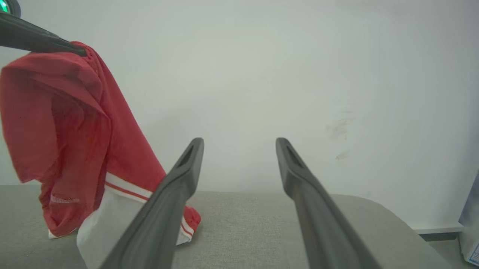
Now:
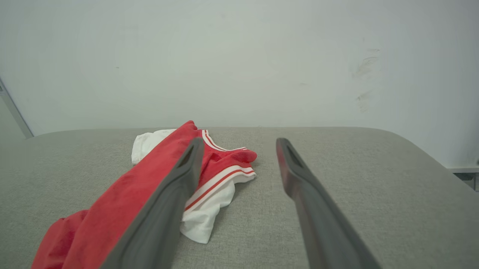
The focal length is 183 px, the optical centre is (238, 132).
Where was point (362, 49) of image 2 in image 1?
[337, 111]
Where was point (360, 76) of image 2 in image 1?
[336, 136]
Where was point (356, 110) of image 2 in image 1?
[335, 170]
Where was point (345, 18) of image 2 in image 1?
[319, 82]
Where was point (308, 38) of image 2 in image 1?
[284, 98]
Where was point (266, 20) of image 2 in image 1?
[242, 79]
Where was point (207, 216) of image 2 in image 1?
out of view
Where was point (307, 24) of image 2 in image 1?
[282, 85]
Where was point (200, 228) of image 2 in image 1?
out of view
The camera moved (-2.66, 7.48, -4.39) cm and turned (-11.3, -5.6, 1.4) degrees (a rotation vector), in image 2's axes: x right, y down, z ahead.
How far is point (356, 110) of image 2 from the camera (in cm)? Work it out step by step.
In image 1: (335, 170)
Lens distortion: small
Without the rotation = (335, 170) rotated by (11.3, 5.6, -1.4) degrees = (357, 132)
Parallax in y = 132 − 110 = 22 px
Pixels from centre = 132 − 132 = 0 px
Depth = (focal length × move down − pixels from centre × move ahead) ÷ parallax = (183 × 7.48 − 0 × (-4.39)) ÷ 22 = (1368.84 − 0) ÷ 22 = 1368.84 ÷ 22 = 62.2 cm
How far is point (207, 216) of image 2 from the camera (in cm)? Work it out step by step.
In image 1: out of view, so can't triangulate
Estimated depth ≈ 21.2 cm
